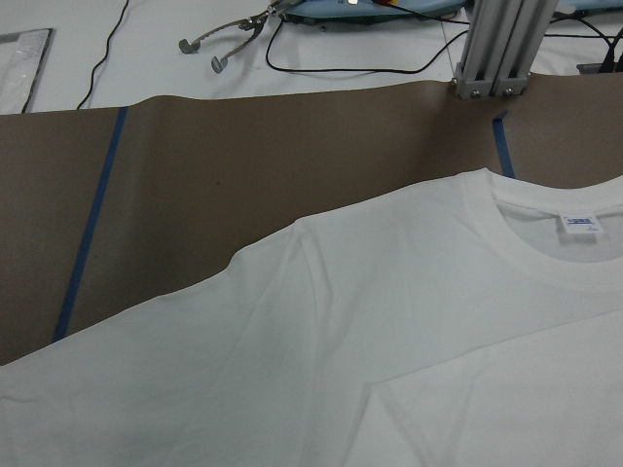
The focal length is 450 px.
Say the depth of pixel column 521, row 273.

~14.5 inches

In terms of depth, which comes first from the camera: pixel column 128, row 193 or pixel column 29, row 48?

Pixel column 128, row 193

What's the distance from my viewpoint to pixel column 190, row 117?

~19.4 inches

Which one is more distant from the lens: pixel column 91, row 34 or pixel column 312, row 384?

Pixel column 91, row 34

From pixel column 29, row 48, how far is pixel column 44, row 151?

~15.3 inches

Give the depth of pixel column 44, row 151 relative to the camera.

~19.1 inches

What's the straight distance from pixel column 521, row 273 over to pixel column 190, row 117?

~14.4 inches

